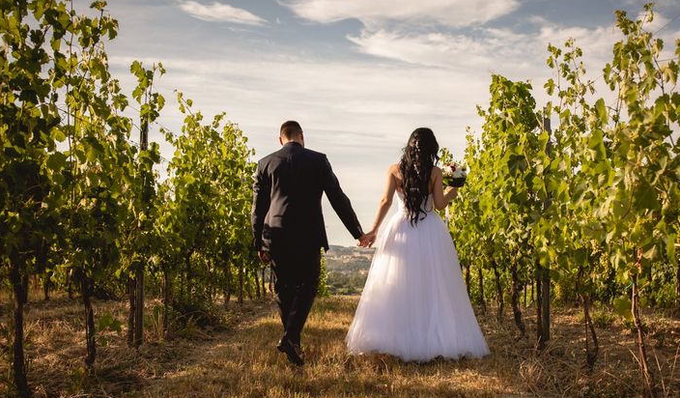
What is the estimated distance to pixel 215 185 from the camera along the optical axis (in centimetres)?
863

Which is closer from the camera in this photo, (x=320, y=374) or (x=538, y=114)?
(x=320, y=374)

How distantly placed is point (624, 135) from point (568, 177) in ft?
5.15

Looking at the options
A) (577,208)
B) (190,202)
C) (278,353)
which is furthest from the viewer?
(190,202)

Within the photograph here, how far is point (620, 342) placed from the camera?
5211 mm

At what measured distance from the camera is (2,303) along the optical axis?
29.4 ft

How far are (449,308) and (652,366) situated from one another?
6.15 ft

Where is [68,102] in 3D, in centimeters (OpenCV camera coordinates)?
(-222, -79, 409)

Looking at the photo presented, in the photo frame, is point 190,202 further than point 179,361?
Yes

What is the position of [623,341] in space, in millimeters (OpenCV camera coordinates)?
(3205, 1609, 5252)

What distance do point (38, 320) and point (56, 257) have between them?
10.6ft

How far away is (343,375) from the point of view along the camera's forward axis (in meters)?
4.07

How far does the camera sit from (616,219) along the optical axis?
111 inches

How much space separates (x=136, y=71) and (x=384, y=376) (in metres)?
4.36

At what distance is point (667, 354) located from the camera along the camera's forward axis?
15.2 feet

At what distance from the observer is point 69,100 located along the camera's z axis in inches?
161

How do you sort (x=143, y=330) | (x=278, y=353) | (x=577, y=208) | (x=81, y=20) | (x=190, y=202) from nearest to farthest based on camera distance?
(x=577, y=208)
(x=81, y=20)
(x=278, y=353)
(x=143, y=330)
(x=190, y=202)

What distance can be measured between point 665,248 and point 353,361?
2823mm

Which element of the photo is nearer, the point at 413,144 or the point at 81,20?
the point at 81,20

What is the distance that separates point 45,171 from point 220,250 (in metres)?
5.77

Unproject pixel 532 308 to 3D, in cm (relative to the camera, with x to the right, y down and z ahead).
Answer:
(371, 211, 904)

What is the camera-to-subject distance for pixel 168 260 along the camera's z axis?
6.76 metres

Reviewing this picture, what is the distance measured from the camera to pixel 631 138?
8.61 ft
